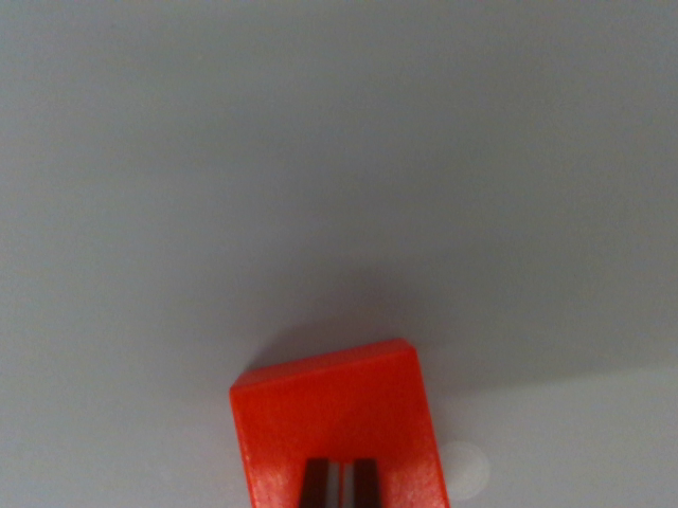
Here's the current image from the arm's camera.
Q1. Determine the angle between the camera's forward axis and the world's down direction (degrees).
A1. 3 deg

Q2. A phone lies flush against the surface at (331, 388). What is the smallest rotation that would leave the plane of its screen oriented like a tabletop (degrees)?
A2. 7 deg

